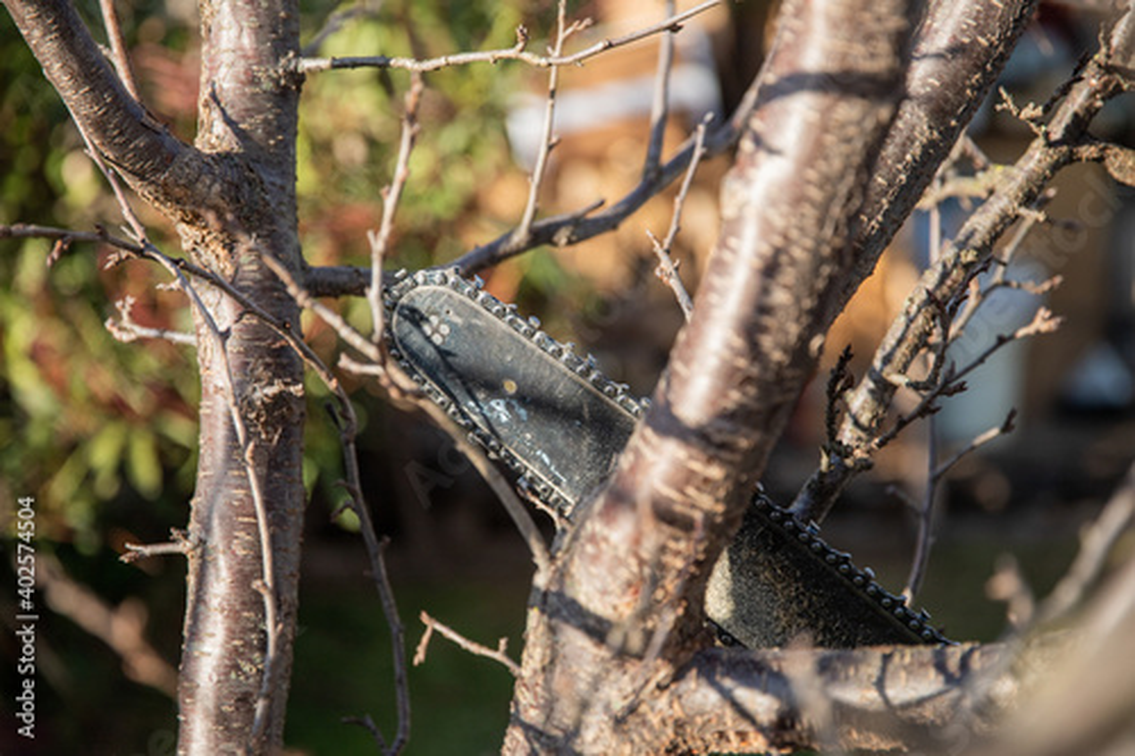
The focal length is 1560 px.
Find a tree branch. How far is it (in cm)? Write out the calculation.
Pixel: (555, 223)
Opposite edges: (318, 296), (741, 132)
Size in pixels = sqrt((741 - 318)^2 + (296 - 132)^2) = 454 px
Real size: about 29.0 cm
Depth = focal length * real size / size in pixels = 1560 * 29.0 / 454 = 99.6 cm
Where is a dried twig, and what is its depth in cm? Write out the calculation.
Pixel: (239, 437)
Opposite edges: (80, 128), (266, 727)
Size in pixels = sqrt((266 - 80)^2 + (727 - 128)^2) = 627 px
Real size: about 31.8 cm
Depth = focal length * real size / size in pixels = 1560 * 31.8 / 627 = 79.1 cm
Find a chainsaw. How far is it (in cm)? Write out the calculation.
Pixel: (584, 448)
Opposite edges: (384, 294), (938, 643)
Size in pixels = sqrt((938 - 384)^2 + (643 - 294)^2) = 655 px
Real size: about 35.8 cm
Depth = focal length * real size / size in pixels = 1560 * 35.8 / 655 = 85.3 cm
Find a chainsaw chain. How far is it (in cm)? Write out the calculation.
Pixel: (634, 409)
Opposite edges: (384, 296), (947, 641)
Size in pixels = sqrt((947 - 384)^2 + (641 - 296)^2) = 660 px
Real size: about 36.1 cm
Depth = focal length * real size / size in pixels = 1560 * 36.1 / 660 = 85.3 cm
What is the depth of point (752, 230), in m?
0.669
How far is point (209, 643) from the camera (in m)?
0.850
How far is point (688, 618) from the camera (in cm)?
72.2
